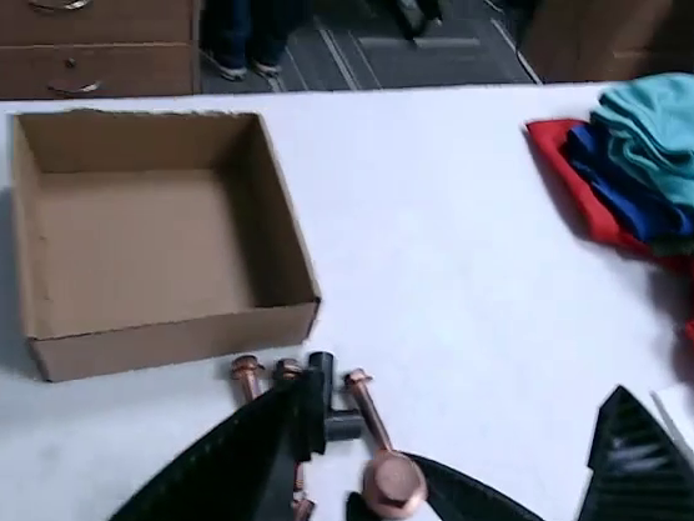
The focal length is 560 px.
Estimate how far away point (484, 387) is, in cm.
38.0
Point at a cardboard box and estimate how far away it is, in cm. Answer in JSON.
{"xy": [162, 255], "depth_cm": 36.6}
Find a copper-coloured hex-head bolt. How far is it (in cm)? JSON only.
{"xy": [246, 367], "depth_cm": 33.0}
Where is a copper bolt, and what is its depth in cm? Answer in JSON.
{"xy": [393, 481], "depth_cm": 17.5}
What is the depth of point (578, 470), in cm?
36.5
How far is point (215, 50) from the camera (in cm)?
153.9
